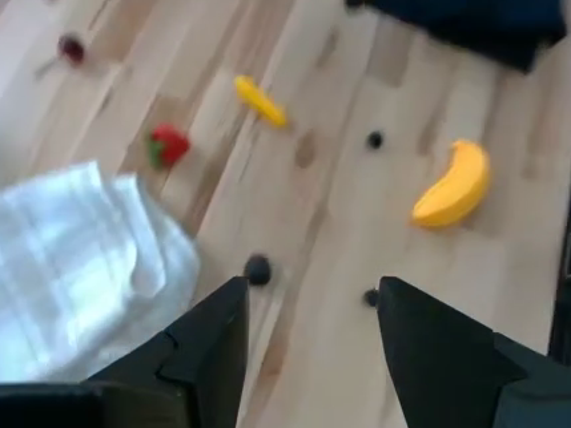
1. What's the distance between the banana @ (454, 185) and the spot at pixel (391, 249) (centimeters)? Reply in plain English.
The distance separating the banana @ (454, 185) and the spot at pixel (391, 249) is roughly 7.7 cm.
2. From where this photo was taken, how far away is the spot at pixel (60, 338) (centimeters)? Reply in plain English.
The distance between the lens and the spot at pixel (60, 338) is 31.7 cm.
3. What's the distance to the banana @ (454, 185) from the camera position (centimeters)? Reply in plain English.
Seen from the camera, the banana @ (454, 185) lies at a depth of 37.4 cm.
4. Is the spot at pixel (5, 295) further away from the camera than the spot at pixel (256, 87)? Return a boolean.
false
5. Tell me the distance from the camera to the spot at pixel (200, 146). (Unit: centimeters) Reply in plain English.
The spot at pixel (200, 146) appears at a camera distance of 39.9 cm.
